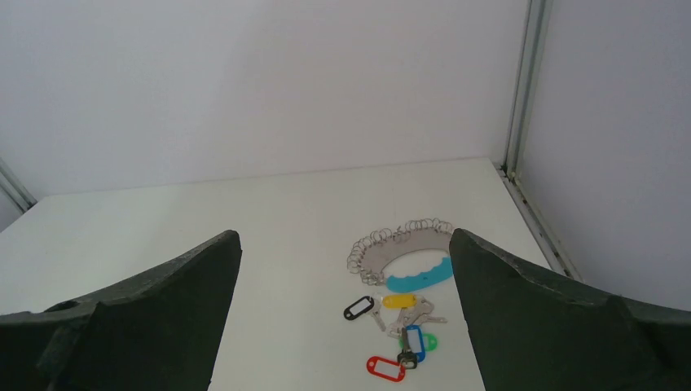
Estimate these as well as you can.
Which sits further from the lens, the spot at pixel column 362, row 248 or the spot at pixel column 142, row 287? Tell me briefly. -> Looks like the spot at pixel column 362, row 248.
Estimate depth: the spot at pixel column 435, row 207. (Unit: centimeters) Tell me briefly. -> 65.8 cm, roughly.
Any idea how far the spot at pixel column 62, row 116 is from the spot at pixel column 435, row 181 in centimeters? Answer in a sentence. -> I'd say 81.6 cm.
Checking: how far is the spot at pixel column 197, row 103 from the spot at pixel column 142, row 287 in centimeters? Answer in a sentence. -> That's roughly 72.6 cm.
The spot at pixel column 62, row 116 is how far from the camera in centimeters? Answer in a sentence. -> Its depth is about 75.4 cm.
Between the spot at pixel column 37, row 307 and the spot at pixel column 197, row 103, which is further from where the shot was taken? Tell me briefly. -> The spot at pixel column 197, row 103, by depth.
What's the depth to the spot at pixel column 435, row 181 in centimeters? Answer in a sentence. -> That's 72.5 cm.
